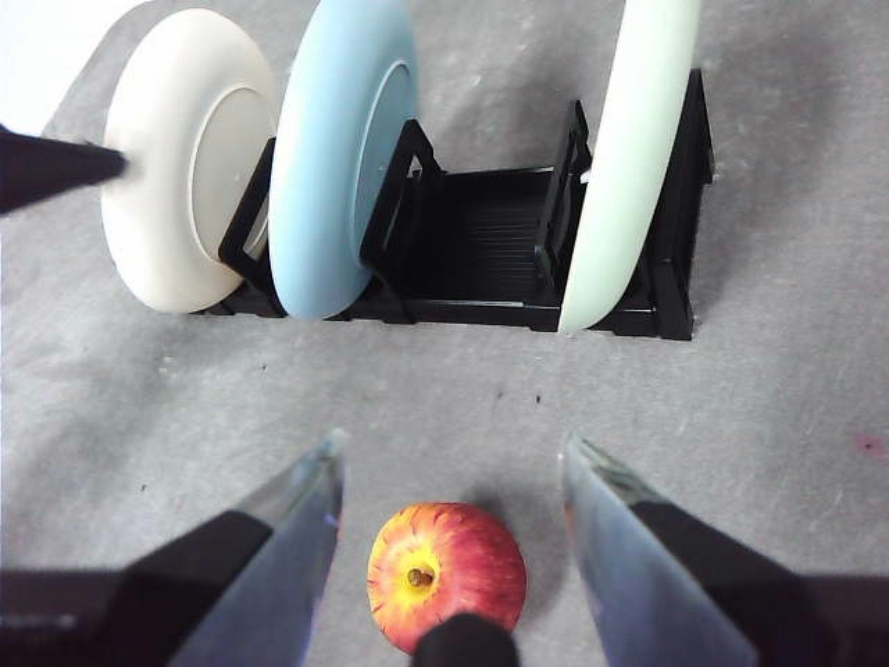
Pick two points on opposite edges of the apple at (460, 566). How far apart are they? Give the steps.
Physical span ≈ 7.2 cm
Opposite edges: (366, 589), (519, 553)
Span in the image = √((519 - 366)² + (589 - 553)²) = 157 px
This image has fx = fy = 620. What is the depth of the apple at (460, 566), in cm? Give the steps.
Distance from the camera = focal length × physical span / span in the image = 620 × 7.2 / 157 = 28.4 cm
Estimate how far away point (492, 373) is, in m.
0.382
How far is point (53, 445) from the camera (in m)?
0.524
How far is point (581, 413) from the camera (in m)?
0.347
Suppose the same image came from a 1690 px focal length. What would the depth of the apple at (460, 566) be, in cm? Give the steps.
Distance from the camera = focal length × physical span / span in the image = 1690 × 7.2 / 157 = 77.5 cm
